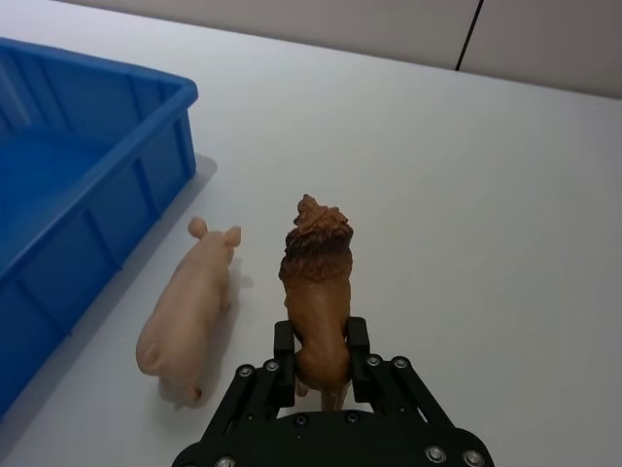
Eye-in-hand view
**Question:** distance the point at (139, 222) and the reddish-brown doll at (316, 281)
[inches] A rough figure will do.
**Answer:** 6 inches

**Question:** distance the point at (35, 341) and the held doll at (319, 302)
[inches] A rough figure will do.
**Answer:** 6 inches

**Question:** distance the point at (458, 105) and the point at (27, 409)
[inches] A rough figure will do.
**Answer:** 17 inches

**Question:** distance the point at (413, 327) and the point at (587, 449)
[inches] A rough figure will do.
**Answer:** 4 inches

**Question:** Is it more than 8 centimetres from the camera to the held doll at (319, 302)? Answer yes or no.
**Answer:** Yes

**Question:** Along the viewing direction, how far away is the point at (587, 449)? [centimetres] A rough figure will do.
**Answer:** 19 centimetres

